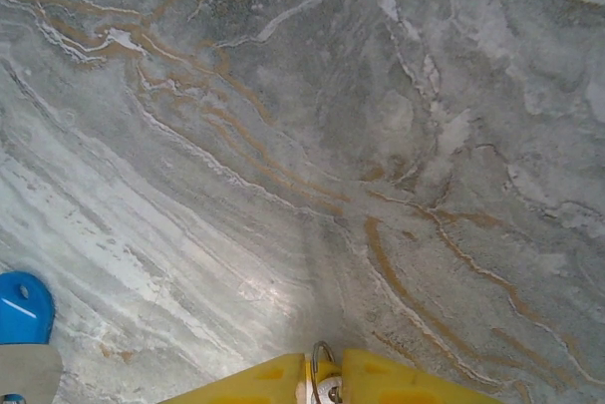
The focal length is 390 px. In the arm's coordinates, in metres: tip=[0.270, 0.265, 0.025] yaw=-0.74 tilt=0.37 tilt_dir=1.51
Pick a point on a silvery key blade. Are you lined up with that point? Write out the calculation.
Silvery key blade: at (30, 366)
Going straight down, the gripper lands at: (332, 352)
Offset right in the picture ~ -0.084 m
Offset up in the picture ~ -0.005 m
Picture right, in the arm's axes = (cos(yaw), sin(yaw)) = (cos(-0.74), sin(-0.74)) = (0.738, -0.674)
Picture up, in the arm's axes = (-sin(yaw), cos(yaw)) = (0.674, 0.738)
Move = offset right * picture right + offset up * picture up = -0.084 * (0.738, -0.674) + (-0.005) * (0.674, 0.738) = (-0.065, 0.053) m
New position = tip + move = (0.270, 0.265) + (-0.065, 0.053) = (0.205, 0.318) m
Distance to move = sqrt((-0.065)**2 + 0.053**2) = 0.084 m
Lined up (within 0.02 m)? 0.084 >= 0.02, so no
